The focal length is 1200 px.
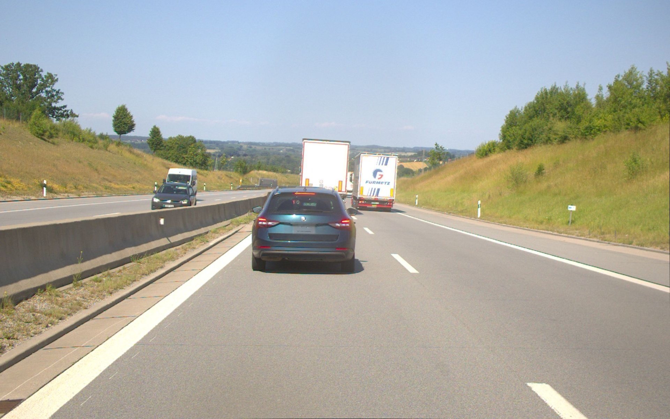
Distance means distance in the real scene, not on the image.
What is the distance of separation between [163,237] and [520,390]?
55.5ft

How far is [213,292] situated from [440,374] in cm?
763

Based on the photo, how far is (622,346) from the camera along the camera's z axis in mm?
11752

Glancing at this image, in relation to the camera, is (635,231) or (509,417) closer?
(509,417)

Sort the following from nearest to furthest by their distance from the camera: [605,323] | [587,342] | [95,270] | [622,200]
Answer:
[587,342] → [605,323] → [95,270] → [622,200]

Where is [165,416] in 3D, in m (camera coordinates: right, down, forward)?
(-1.09, 1.37, 7.80)

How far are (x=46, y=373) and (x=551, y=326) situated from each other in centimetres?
592

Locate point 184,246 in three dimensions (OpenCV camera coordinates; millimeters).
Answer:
(-3395, 928, 27305)

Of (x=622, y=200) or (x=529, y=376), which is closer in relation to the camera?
(x=529, y=376)

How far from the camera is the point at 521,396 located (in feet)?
29.0

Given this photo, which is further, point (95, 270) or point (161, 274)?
point (161, 274)

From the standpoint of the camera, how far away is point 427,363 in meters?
10.5

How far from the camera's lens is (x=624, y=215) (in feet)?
158

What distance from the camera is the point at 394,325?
1319cm

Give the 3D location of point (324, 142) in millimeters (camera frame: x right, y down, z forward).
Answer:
(-430, -3311, 63955)

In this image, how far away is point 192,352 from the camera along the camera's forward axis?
10932mm

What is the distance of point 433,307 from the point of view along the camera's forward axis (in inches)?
598

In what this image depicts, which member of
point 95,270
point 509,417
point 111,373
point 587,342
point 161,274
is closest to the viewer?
point 509,417

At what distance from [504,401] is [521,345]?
10.2ft

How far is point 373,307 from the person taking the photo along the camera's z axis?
15.1 m

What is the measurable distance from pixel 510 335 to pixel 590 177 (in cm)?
5539

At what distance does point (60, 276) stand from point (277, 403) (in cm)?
786

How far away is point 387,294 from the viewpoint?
1691cm
